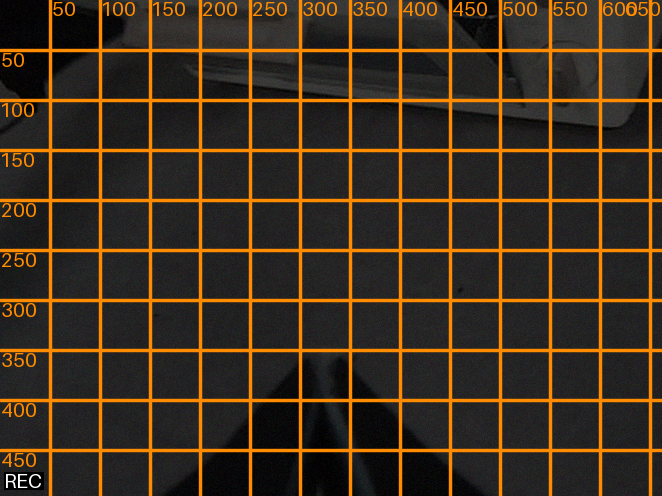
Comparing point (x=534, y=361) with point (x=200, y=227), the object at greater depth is point (x=200, y=227).
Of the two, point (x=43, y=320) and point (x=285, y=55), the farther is point (x=43, y=320).
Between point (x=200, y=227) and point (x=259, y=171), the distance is 2.5 inches.
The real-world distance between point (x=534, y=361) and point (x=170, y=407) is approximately 9.2 inches.
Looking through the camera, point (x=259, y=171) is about 23.4 inches away.
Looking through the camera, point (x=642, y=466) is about 15.4 inches away.
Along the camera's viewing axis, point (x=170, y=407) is 19.7 inches out.
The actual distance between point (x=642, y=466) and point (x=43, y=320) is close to 16.7 inches.
